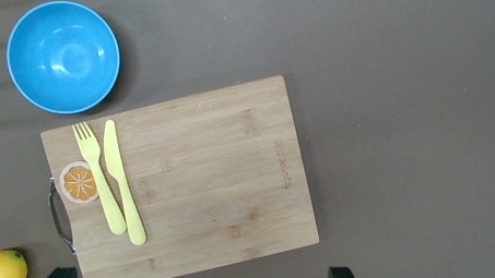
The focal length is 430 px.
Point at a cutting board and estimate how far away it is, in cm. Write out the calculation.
Location: (213, 160)
Edge pixels: (66, 213), (300, 159)
Apparent size = √((300 - 66)² + (213 - 159)²) = 240 px
True size ≈ 32.3 cm
Depth = focal length · true size / apparent size = 430 · 32.3 / 240 = 57.9 cm
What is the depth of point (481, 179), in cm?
59.0
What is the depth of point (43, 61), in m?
0.53
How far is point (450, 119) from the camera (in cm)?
58.0
